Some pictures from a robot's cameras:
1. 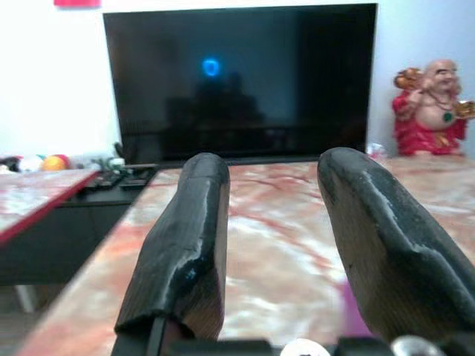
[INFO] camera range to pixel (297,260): 38.5 centimetres
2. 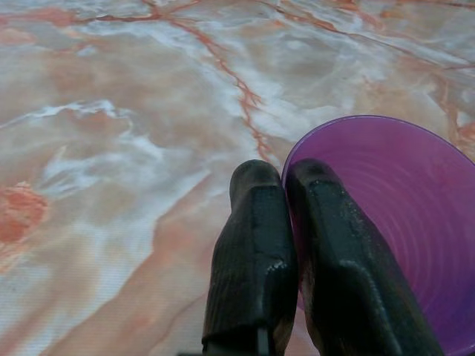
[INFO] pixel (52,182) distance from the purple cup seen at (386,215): 19.7 centimetres
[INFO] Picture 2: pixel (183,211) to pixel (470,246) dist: 14.5 centimetres
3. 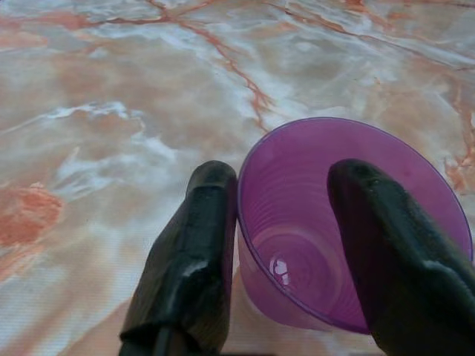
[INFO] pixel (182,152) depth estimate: 22.0 centimetres
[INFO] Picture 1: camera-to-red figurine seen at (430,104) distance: 120.9 centimetres
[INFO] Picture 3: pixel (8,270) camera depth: 15.2 centimetres
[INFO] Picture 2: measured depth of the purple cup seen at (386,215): 13.7 centimetres
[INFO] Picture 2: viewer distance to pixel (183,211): 19.0 centimetres
